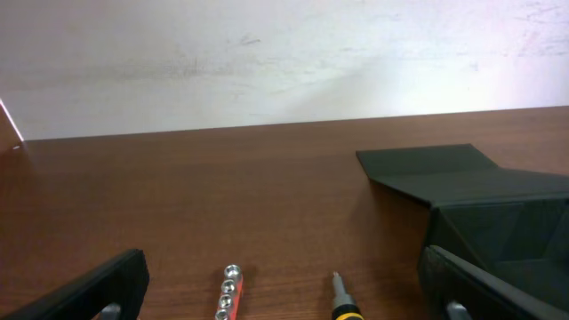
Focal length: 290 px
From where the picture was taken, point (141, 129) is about 0.624 m away.
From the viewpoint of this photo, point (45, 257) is 0.329 m away.
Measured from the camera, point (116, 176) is 0.474 m away.
